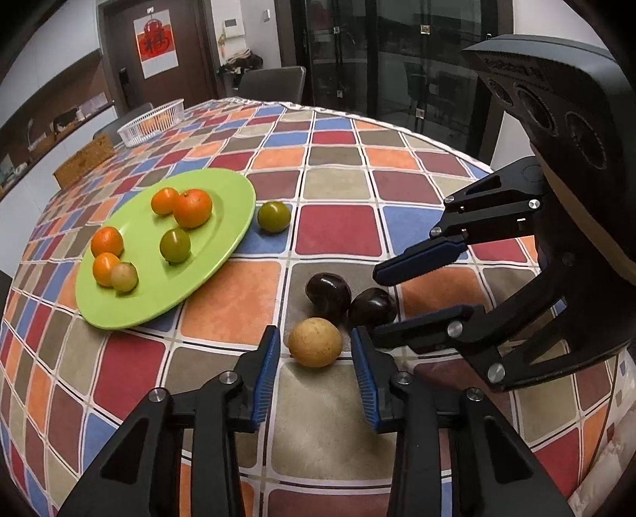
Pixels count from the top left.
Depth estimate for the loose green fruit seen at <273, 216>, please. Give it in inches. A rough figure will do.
about 8 in
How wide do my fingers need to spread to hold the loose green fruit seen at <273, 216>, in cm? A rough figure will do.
about 3 cm
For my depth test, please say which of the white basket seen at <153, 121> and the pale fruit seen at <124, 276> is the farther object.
the white basket
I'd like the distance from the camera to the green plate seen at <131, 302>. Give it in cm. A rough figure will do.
about 15 cm
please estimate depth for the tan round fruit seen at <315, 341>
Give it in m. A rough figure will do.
about 0.12 m
